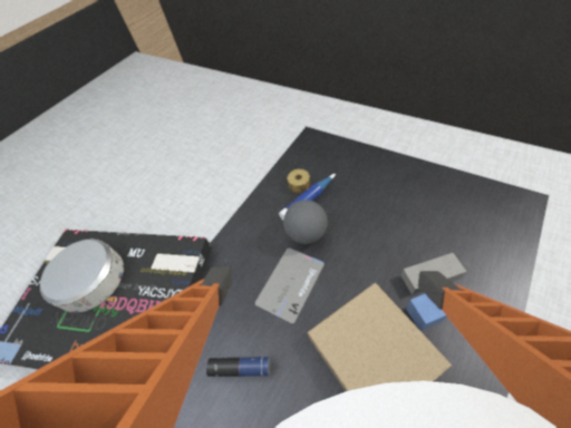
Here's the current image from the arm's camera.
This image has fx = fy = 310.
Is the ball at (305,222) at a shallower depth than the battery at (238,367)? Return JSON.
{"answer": false}
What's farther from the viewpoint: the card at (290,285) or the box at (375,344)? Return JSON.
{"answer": "card"}
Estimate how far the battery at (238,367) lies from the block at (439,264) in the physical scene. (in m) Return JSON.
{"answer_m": 0.249}
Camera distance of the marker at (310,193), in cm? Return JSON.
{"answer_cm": 44.5}
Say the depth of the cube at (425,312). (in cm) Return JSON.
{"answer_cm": 31.9}
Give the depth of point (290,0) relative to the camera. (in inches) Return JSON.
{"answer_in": 25.8}
